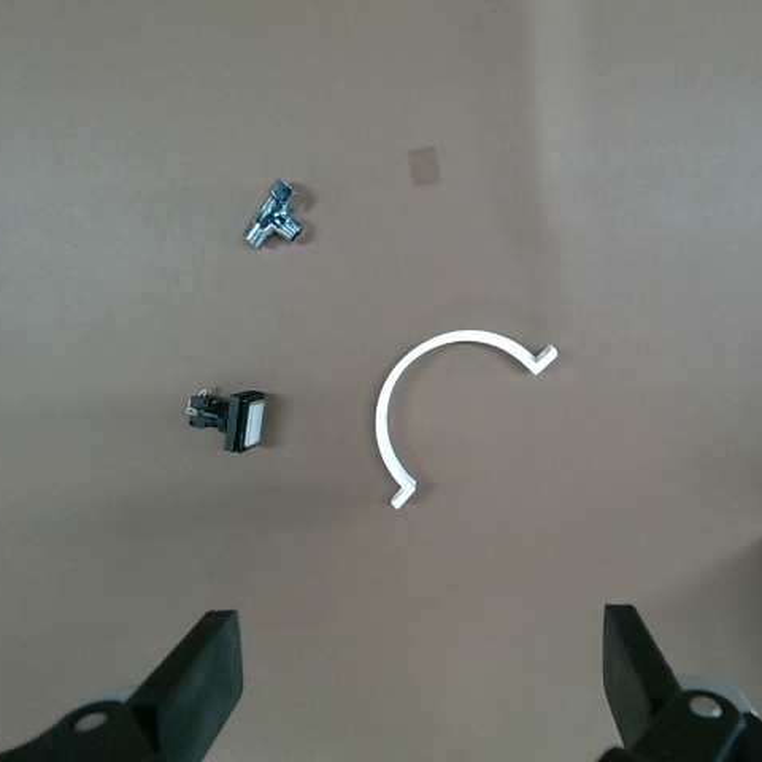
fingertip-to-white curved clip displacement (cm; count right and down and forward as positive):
[+7.1, -5.0, +37.6]
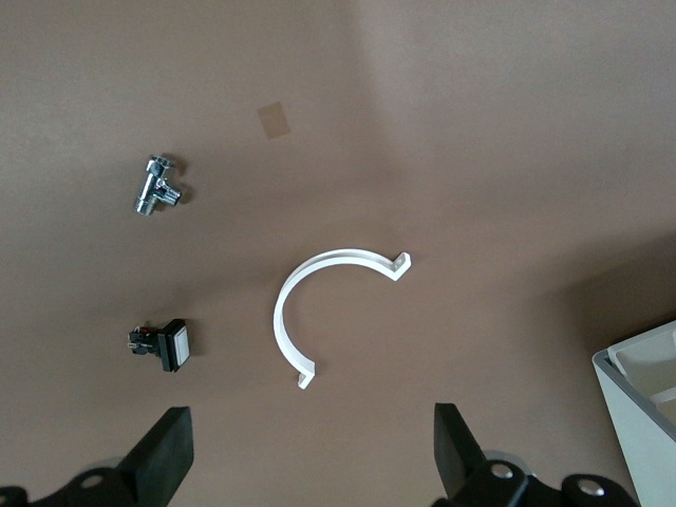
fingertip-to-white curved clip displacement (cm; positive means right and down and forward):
[+6.8, -2.7, +27.6]
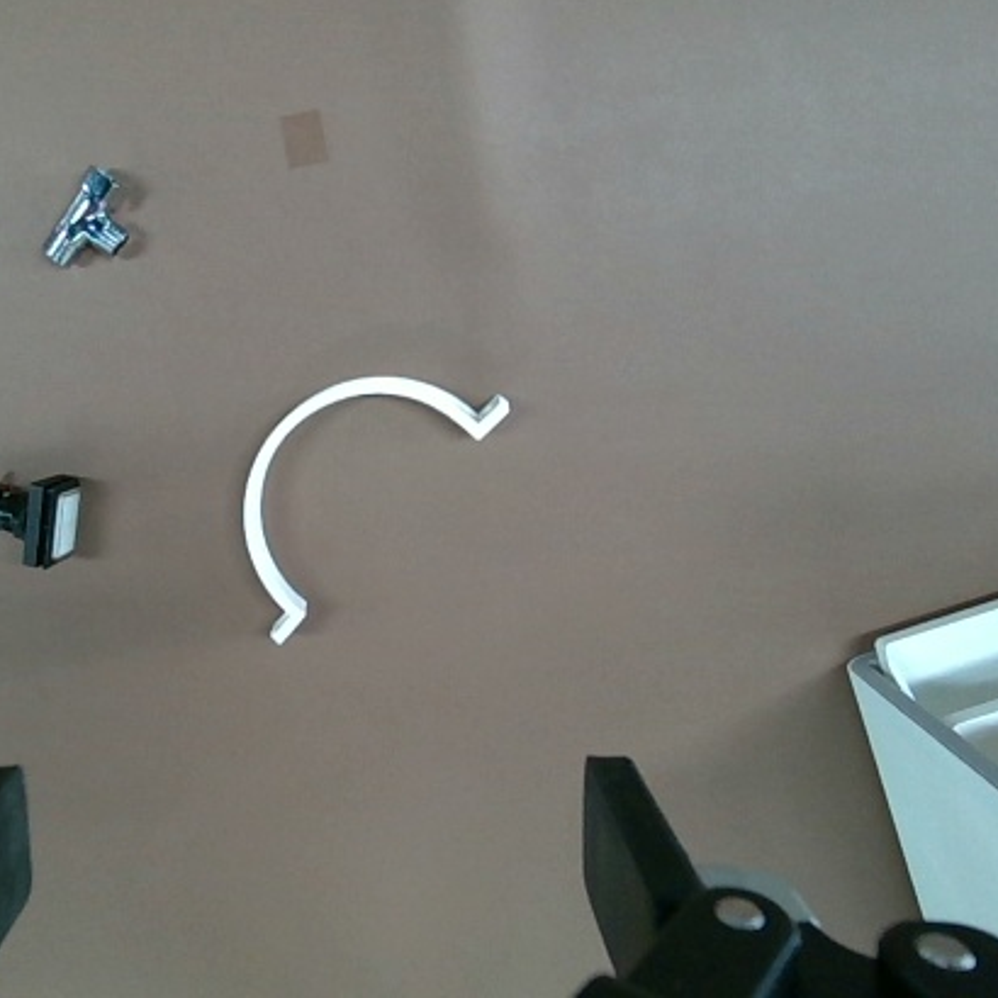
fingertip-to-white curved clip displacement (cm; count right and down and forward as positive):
[+7.3, -2.8, +39.2]
